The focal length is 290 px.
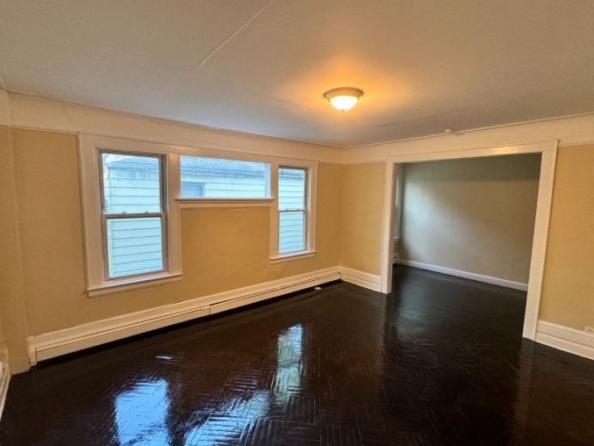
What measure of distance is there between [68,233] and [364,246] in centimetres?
451

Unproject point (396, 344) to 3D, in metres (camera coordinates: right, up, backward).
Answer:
(1.17, -1.45, -3.48)

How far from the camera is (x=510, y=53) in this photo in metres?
1.79

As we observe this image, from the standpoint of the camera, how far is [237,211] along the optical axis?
14.0 feet

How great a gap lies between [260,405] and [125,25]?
2.79 metres

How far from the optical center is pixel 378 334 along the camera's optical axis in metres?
3.74

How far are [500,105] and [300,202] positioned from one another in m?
3.18

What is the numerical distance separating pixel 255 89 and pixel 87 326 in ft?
10.1

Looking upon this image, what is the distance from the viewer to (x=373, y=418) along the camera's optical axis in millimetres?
2315

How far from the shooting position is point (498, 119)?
3436mm

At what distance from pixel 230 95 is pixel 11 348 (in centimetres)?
315

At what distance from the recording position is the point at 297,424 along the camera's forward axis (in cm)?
222

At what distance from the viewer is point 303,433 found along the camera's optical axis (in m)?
2.14

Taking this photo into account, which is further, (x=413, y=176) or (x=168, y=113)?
(x=413, y=176)

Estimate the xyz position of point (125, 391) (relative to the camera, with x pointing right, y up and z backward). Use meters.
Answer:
(-1.53, -1.49, -2.50)

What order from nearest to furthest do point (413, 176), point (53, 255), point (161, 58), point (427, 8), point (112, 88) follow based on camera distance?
1. point (427, 8)
2. point (161, 58)
3. point (112, 88)
4. point (53, 255)
5. point (413, 176)

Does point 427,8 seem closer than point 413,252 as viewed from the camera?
Yes

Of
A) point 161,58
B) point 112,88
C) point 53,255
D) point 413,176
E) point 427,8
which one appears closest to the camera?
point 427,8

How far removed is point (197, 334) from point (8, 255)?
6.80 feet

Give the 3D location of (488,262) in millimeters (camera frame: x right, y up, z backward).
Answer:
(3865, -795, -6023)

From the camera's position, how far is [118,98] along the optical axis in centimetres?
266

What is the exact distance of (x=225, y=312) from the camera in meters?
4.22
